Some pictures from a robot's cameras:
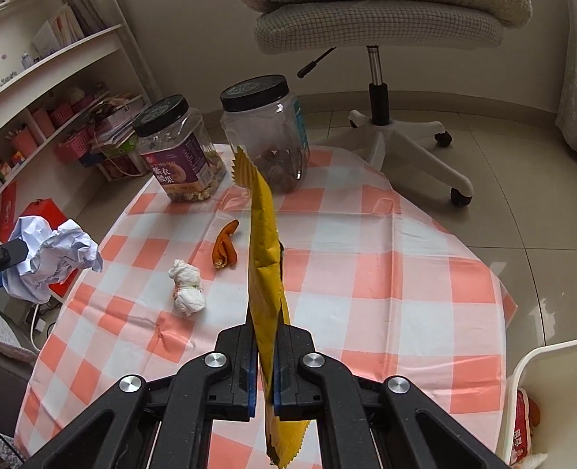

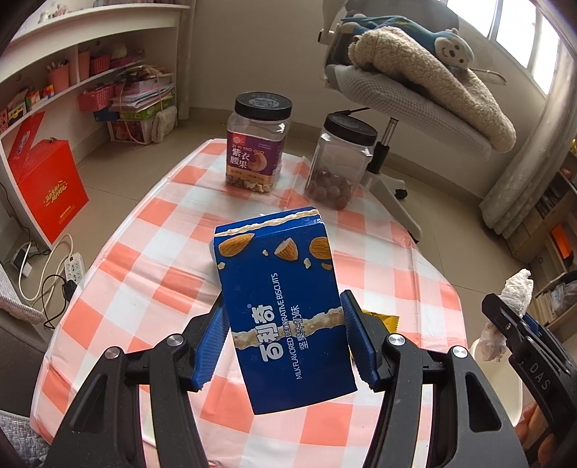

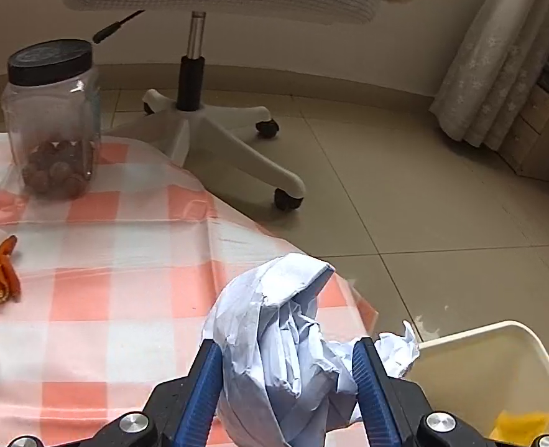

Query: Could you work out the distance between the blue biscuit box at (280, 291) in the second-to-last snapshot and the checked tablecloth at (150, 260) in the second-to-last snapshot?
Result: ~0.265 m
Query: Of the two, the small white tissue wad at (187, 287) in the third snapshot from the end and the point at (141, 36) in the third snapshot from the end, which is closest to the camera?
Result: the small white tissue wad at (187, 287) in the third snapshot from the end
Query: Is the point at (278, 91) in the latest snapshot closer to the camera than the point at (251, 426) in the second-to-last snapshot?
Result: no
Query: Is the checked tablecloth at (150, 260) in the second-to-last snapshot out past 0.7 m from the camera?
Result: no
